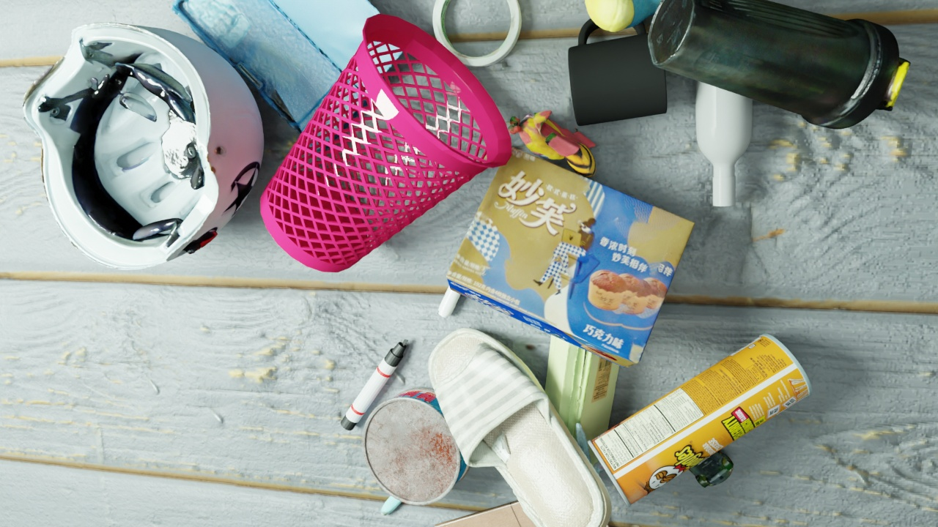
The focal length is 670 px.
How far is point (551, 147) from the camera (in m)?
0.668
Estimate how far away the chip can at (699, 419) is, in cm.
68.9
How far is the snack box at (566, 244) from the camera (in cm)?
68.8
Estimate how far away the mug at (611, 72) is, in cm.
67.0
